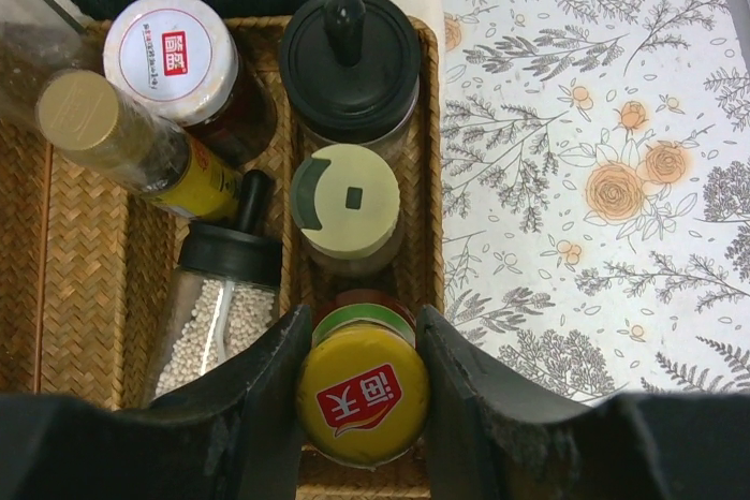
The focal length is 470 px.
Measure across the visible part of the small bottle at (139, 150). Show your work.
Physical size ~ 3.0 cm
Opposite edges: (119, 182), (161, 118)
Apparent size = sqrt((161 - 119)**2 + (182 - 118)**2) = 77 px
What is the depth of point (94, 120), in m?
0.154
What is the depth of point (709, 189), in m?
0.308
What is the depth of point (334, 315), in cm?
13.0
